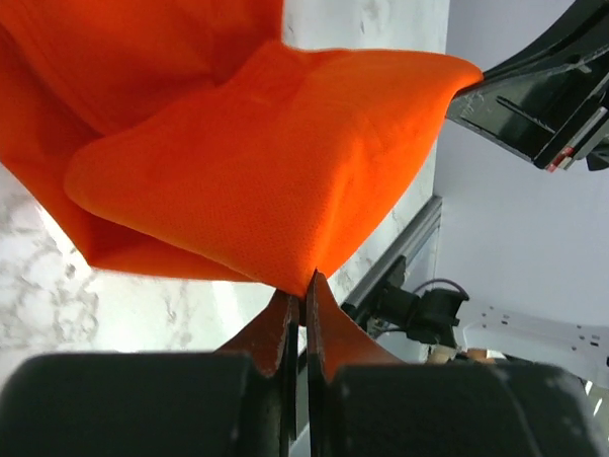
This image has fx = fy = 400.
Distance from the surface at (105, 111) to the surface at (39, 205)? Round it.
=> 6cm
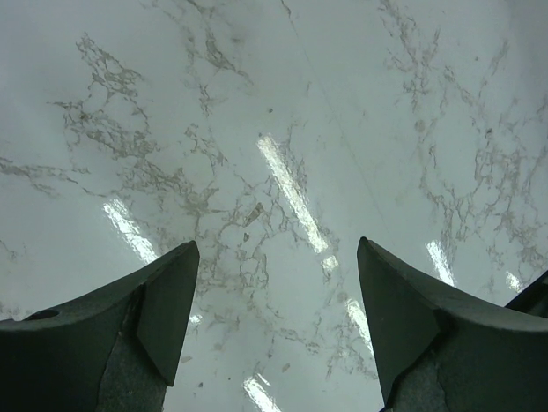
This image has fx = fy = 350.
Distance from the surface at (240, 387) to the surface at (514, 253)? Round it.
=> 37cm
